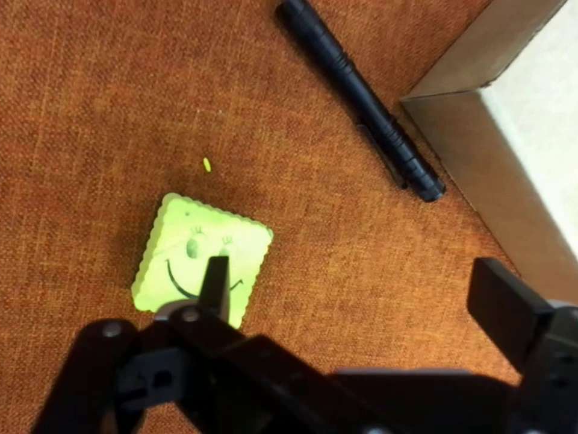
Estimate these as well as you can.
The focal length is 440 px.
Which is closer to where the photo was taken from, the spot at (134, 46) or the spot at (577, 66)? spot at (134, 46)
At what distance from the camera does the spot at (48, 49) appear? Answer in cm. 17.7
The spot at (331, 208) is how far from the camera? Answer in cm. 23.9
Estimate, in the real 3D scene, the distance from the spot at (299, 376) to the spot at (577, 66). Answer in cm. 29.9
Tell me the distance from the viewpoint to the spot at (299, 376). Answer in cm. 8.6
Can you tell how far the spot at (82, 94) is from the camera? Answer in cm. 18.4
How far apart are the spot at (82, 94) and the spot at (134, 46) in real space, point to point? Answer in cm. 3.0
